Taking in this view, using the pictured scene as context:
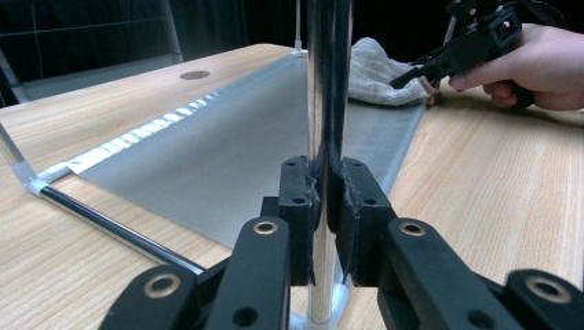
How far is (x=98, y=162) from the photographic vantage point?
0.925 feet

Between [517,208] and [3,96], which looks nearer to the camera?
[517,208]

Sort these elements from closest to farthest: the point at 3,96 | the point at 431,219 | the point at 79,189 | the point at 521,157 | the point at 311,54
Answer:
the point at 311,54 → the point at 431,219 → the point at 79,189 → the point at 521,157 → the point at 3,96

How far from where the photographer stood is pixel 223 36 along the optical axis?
7.324 ft

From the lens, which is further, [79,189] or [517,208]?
[79,189]

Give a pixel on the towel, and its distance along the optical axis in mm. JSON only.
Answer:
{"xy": [378, 72], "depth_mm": 408}

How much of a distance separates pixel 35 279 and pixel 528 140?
16.90 inches

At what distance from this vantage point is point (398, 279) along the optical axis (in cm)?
6.8

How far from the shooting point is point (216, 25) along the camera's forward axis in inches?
84.94

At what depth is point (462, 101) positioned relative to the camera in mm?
401

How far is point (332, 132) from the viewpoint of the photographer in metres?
0.084

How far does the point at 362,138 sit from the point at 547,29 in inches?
8.27

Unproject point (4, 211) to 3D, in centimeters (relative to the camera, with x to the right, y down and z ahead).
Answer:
(-22.1, 3.5, 22.8)

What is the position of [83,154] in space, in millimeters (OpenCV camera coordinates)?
(-208, -11, 295)

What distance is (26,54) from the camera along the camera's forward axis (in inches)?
53.14

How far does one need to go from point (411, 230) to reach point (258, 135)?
26.4cm

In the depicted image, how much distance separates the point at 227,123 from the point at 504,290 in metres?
0.324

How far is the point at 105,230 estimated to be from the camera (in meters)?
0.207
